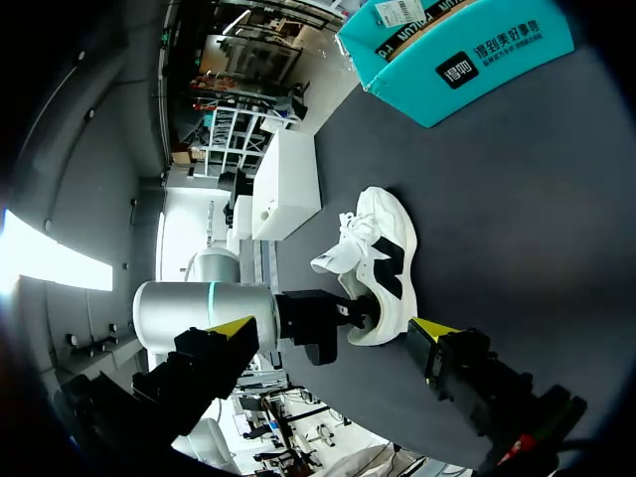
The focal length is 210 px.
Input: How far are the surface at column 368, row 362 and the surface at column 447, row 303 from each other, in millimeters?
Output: roughly 256 millimeters
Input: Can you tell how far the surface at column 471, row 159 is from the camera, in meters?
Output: roughly 0.25 meters
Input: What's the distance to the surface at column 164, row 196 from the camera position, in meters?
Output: roughly 3.73 meters
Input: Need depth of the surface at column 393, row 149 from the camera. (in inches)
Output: roughly 15 inches
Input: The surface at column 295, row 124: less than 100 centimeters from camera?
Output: no
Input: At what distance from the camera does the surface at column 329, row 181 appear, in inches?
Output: roughly 24 inches
